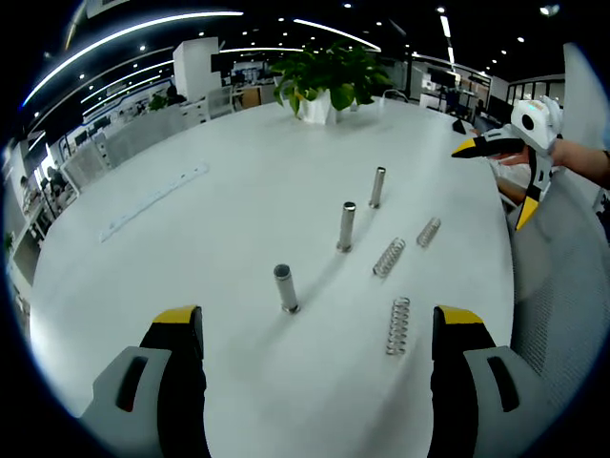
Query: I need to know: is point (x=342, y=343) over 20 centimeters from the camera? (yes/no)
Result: no
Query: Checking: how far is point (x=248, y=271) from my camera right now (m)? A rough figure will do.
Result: ~0.20 meters
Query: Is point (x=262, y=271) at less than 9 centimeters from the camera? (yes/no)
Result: no
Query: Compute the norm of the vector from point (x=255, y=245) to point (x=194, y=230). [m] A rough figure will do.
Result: ~0.10 meters
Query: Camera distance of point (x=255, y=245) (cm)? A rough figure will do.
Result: ~23 centimeters
